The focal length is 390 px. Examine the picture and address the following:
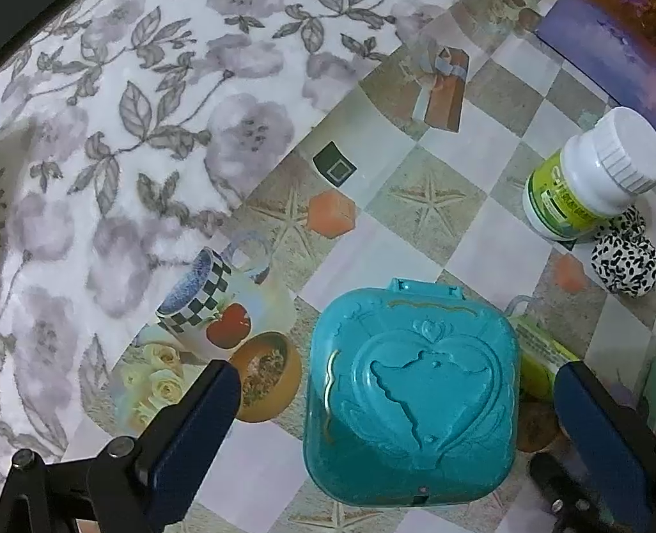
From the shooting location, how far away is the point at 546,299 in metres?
0.238

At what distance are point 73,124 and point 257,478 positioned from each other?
0.904 ft

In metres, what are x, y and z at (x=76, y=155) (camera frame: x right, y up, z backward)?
(-0.187, 0.077, -0.236)

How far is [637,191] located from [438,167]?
0.134m

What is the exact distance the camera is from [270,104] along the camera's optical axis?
0.850ft

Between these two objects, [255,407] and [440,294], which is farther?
[255,407]

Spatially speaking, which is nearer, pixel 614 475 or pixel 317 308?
pixel 614 475

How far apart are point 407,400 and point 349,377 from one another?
2.2cm

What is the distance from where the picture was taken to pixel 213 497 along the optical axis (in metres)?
0.186

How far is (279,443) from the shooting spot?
0.656 feet

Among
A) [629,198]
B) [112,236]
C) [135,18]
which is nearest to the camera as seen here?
[629,198]

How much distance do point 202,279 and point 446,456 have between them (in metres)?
0.157

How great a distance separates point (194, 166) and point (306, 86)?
0.100 m

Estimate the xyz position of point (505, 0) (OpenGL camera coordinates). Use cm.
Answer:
(17.7, 28.6, -31.7)

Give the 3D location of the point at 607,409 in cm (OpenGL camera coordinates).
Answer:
(6.6, -3.6, -7.2)

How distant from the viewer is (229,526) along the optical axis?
0.601 ft

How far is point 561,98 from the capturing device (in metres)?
0.294

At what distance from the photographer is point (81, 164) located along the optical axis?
234mm

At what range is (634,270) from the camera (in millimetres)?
197

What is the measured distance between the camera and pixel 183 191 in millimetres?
236

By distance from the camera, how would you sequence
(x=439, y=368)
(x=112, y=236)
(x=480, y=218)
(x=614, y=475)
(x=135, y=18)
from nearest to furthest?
(x=614, y=475) < (x=439, y=368) < (x=112, y=236) < (x=480, y=218) < (x=135, y=18)

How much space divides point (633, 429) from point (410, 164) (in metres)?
0.220

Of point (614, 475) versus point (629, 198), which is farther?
point (629, 198)
